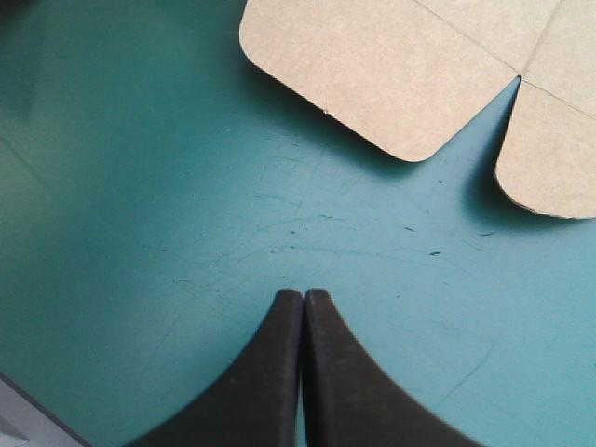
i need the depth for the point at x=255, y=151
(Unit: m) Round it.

0.27 metres.

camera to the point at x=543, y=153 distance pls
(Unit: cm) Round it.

27 centimetres.

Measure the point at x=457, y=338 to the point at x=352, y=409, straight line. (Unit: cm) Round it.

20 centimetres.

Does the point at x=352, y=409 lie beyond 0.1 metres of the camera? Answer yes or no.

No.

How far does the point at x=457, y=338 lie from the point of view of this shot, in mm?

252 millimetres.

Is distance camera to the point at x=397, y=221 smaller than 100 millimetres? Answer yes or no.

No.

